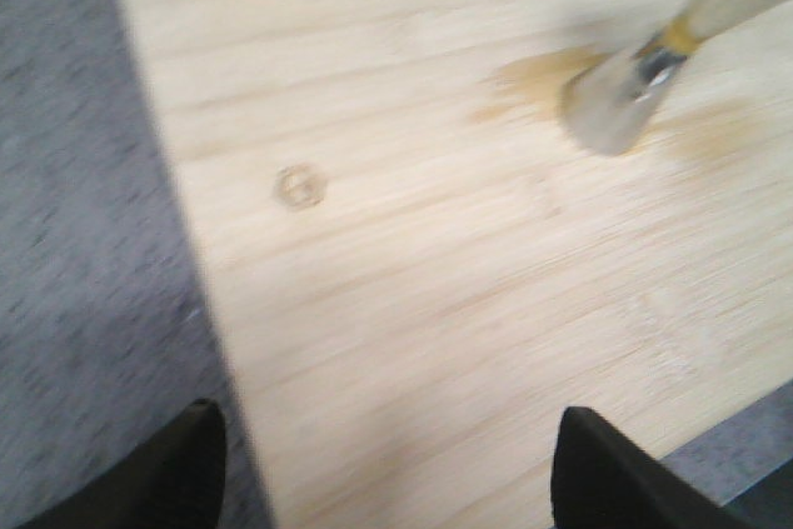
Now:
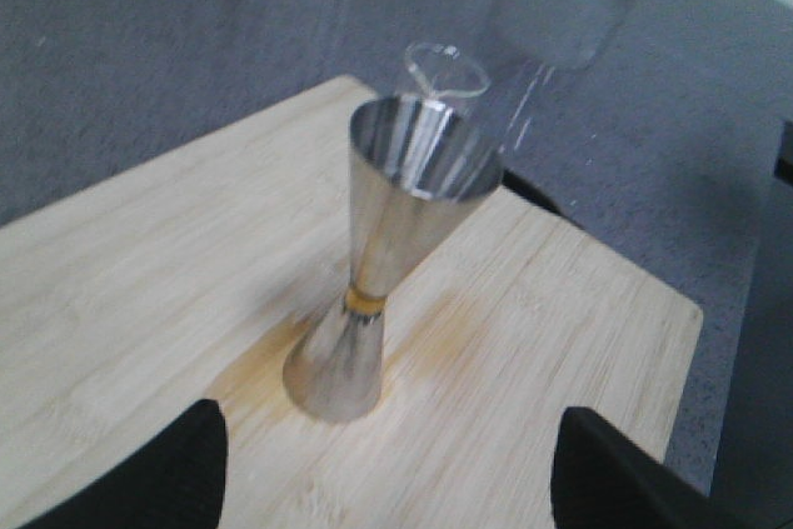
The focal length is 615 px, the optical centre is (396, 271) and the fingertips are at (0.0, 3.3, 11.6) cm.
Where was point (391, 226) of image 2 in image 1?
out of view
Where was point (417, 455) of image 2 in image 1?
[637, 208]
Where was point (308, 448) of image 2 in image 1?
[555, 152]
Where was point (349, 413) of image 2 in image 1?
[600, 146]
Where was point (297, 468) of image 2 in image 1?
[539, 161]
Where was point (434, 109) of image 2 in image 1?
out of view
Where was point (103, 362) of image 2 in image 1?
[441, 4]
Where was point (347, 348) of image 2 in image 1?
[622, 93]
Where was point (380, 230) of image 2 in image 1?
out of view
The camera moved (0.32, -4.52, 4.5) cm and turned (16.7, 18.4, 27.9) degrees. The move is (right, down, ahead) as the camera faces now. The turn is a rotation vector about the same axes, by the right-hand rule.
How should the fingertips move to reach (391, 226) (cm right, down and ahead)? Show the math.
Same point in image 1: out of view, so can't triangulate
Depth ≈ 18.2 cm
Right of the camera = (x − centre x) × depth / focal length = (391 − 396) × 18.2 / 615 = -0.1 cm
Down from the camera = (y − centre y) × depth / focal length = (226 − 271) × 18.2 / 615 = -1.3 cm
From the fingertips = (right, down, depth) − fingertips = (-0.1, -1.3, 18.2) − (0.0, 3.3, 11.6) = (-0.1, -4.6, 6.6) cm
Between the fingers? no
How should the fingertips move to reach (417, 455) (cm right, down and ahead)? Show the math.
Same point in image 1: (637, 208)
Lens distortion: small
Corrected for the turn = (637, 208) rotated by (-16.7, -18.4, -27.9) degrees = (422, 328)
Disparity in y = 328 − 455 = -127 px
Pixels from centre = 328 − 271 = 57 px
Depth = (focal length × move down − pixels from centre × move ahead) / disparity = (615 × (-4.52) − 57 × 4.5) / (-127) = (-2779.8 − 256.5) / (-127) = -3036.3 / (-127) = 23.9 cm
Right of the camera = (x − centre x) × depth / focal length = (417 − 396) × 23.9 / 615 = 0.8 cm
Down from the camera = (y − centre y) × depth / focal length = (455 − 271) × 23.9 / 615 = 7.2 cm
From the fingertips = (right, down, depth) − fingertips = (0.8, 7.2, 23.9) − (0.0, 3.3, 11.6) = (0.8, 3.9, 12.3) cm
Between the fingers? no
